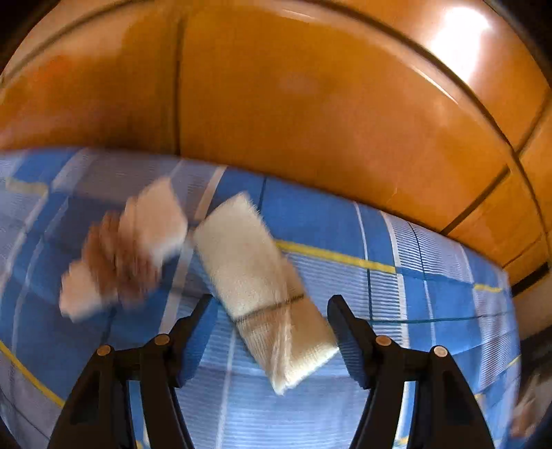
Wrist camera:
The picture puts pixel <115, 106> at a depth of 13.8 centimeters.
Looking at pixel <119, 354> and pixel <234, 241>, what sits nearer the lens is pixel <119, 354>.
Between pixel <298, 153> and pixel <367, 136>, the object deeper in the scene is pixel <298, 153>.
The camera's distance to pixel <441, 254> comes out to 20.8 centimeters.
Measured from the camera, pixel <422, 213> is 22.6 centimeters away.
Pixel <441, 254> and pixel <115, 106> sit about 41.5 centimeters from each other.
Going straight from pixel <298, 153> to pixel <367, 136> covers 6.8 centimeters.
